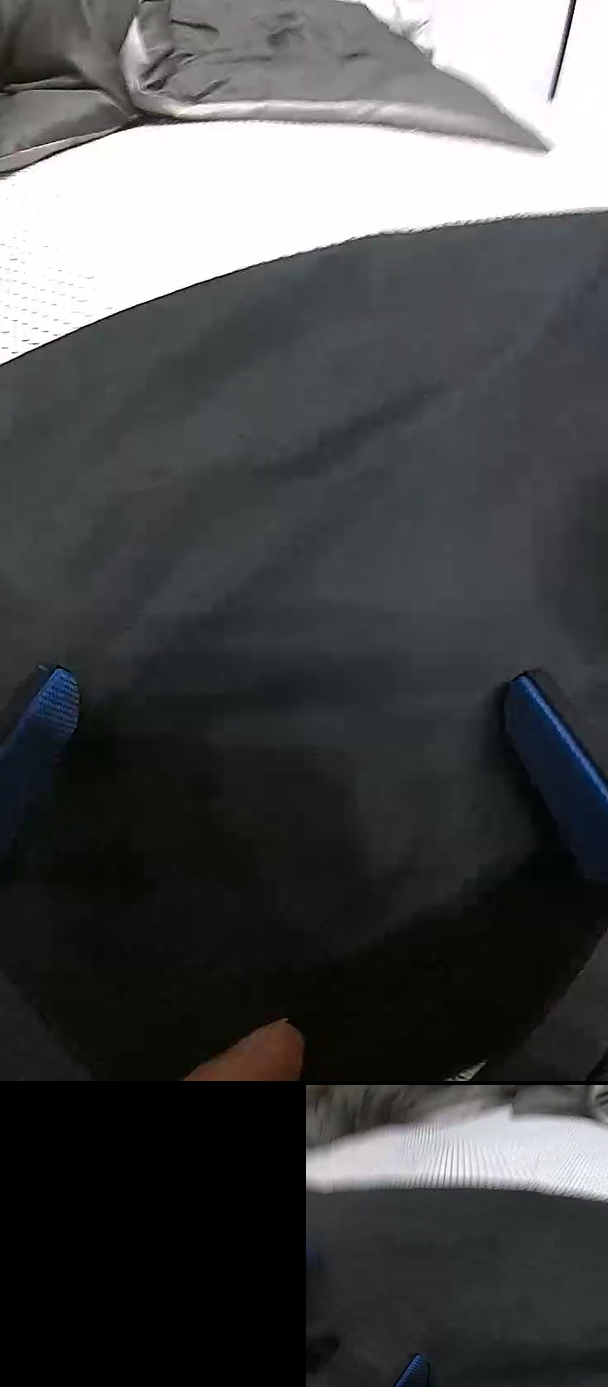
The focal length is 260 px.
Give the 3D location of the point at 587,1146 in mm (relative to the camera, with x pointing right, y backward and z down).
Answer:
(198, -367, -155)

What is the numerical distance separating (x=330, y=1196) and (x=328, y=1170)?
18.4 cm

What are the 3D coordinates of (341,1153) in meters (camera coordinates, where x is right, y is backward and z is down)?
(-0.291, -0.566, -0.209)

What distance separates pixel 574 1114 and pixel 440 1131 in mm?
317

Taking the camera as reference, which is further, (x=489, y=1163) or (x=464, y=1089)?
(x=464, y=1089)

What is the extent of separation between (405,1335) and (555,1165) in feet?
0.91

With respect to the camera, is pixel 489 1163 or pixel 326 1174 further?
pixel 326 1174

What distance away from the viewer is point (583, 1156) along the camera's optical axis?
333 millimetres

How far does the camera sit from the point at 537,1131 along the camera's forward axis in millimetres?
442

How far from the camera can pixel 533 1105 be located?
1.889 ft

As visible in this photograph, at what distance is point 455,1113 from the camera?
64.7 centimetres

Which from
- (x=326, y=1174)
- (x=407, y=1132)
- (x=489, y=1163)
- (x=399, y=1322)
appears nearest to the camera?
(x=399, y=1322)

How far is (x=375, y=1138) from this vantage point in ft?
1.94

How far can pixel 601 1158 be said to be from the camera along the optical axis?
0.33m

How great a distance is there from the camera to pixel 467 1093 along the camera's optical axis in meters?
0.65

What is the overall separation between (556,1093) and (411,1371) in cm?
68.4

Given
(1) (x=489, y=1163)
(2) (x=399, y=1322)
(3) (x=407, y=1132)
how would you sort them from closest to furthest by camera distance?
1. (2) (x=399, y=1322)
2. (1) (x=489, y=1163)
3. (3) (x=407, y=1132)

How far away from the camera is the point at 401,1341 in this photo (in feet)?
0.46

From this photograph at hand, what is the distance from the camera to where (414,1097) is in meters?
0.65

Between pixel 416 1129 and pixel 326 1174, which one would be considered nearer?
pixel 326 1174

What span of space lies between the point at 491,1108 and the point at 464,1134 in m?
0.24

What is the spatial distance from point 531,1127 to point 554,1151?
0.14m

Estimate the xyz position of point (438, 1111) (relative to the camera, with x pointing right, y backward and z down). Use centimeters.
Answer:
(-7.1, -65.0, -33.7)
